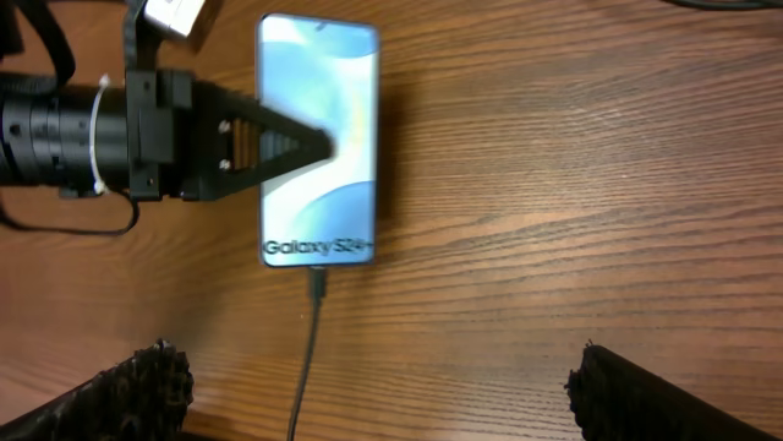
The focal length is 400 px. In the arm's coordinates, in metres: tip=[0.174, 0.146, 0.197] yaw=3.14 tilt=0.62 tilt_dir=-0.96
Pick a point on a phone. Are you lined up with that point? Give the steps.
Phone: pixel (316, 69)
Going straight down, the gripper lands at: (499, 287)
Gap right in the picture ≈ -0.097 m
Gap up in the picture ≈ 0.137 m
Picture right, in the arm's axes = (cos(yaw), sin(yaw)) = (cos(3.14), sin(3.14)) = (-1.000, 0.002)
Picture up, in the arm's axes = (-sin(yaw), cos(yaw)) = (-0.002, -1.000)
Move = gap right · picture right + gap up · picture up = -0.097 · (-1.000, 0.002) + 0.137 · (-0.002, -1.000) = (0.097, -0.137) m
Target = tip + move = (0.174, 0.146) + (0.097, -0.137) = (0.271, 0.009) m
Length of the move = √(0.097² + (-0.137)²) = 0.168 m
Lined up (within 0.02 m)? 0.168 ≥ 0.02, so no
